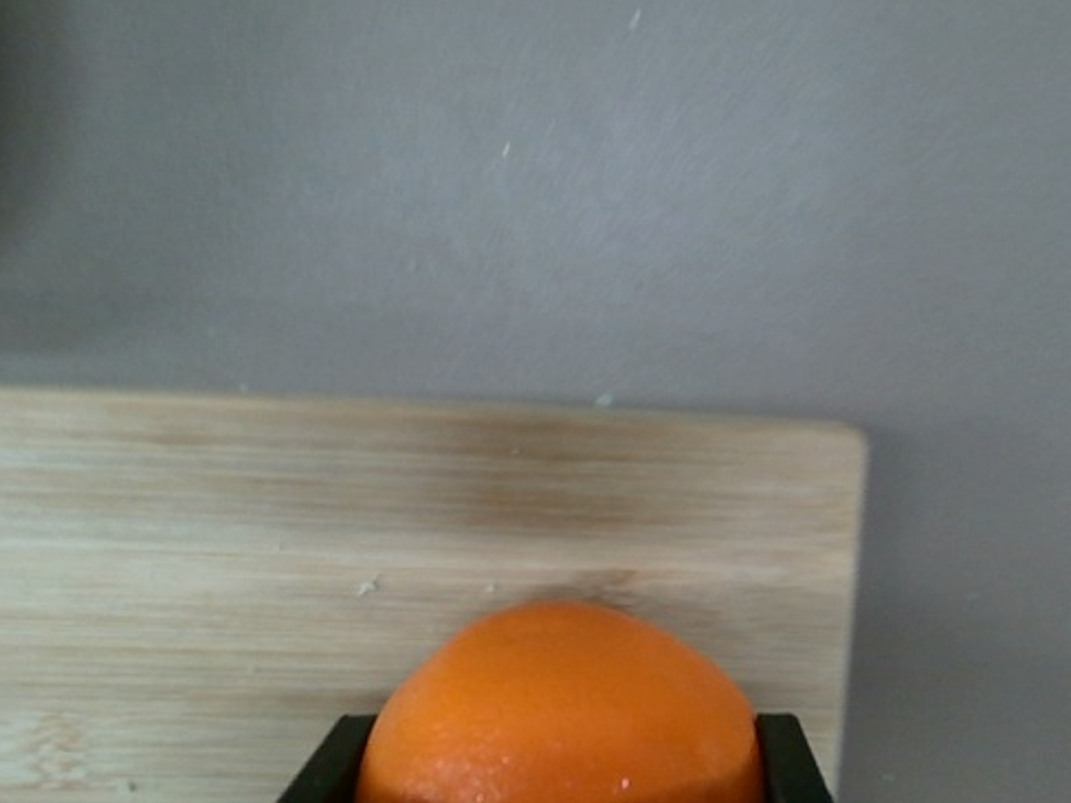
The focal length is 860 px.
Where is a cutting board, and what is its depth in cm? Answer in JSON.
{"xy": [161, 584], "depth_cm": 18.9}
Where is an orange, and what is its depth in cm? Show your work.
Location: (561, 790)
Opposite edges: (361, 773), (762, 773)
Size in pixels = 762 − 361 = 401 px
Actual size ≈ 6.4 cm
Distance = focal length × actual size / size in pixels = 860 × 6.4 / 401 = 13.7 cm
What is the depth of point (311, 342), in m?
0.20
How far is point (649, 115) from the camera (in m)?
0.20
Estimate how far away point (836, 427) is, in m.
0.20
